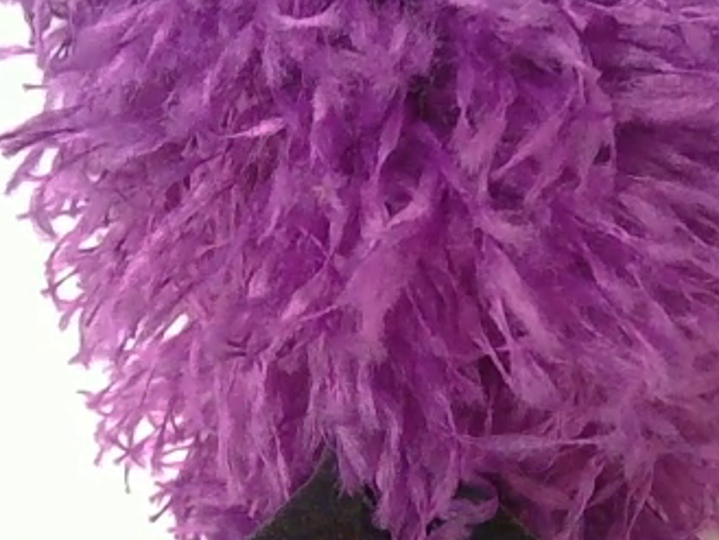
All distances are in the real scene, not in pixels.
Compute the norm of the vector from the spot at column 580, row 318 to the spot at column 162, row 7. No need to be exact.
63 mm.
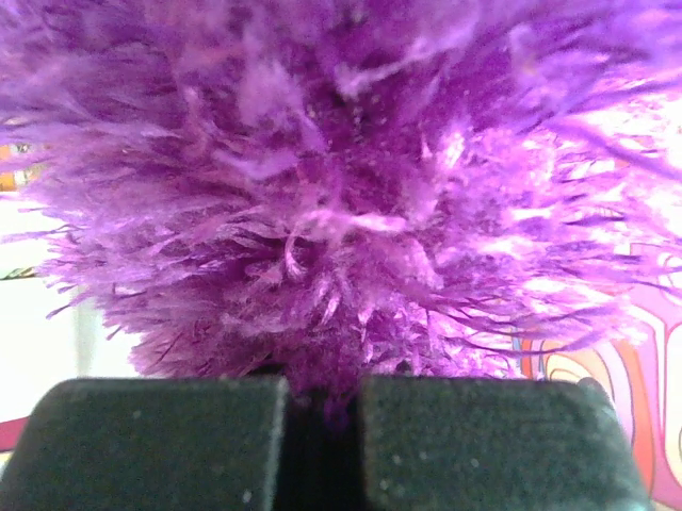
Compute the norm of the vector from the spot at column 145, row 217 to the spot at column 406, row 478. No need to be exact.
69 mm.
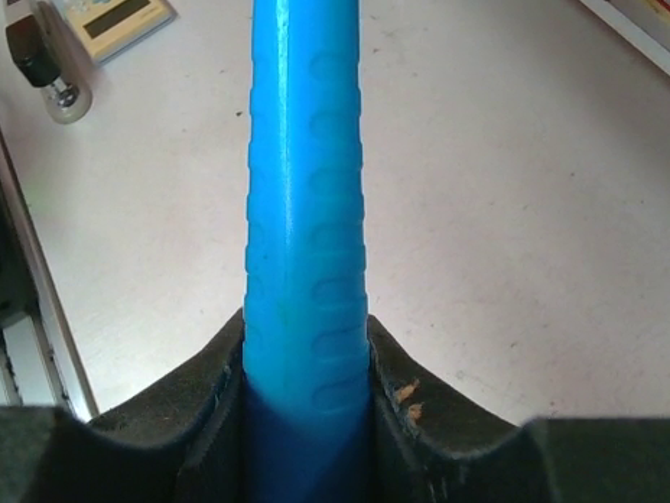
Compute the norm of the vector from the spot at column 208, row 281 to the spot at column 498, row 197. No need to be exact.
199 mm.
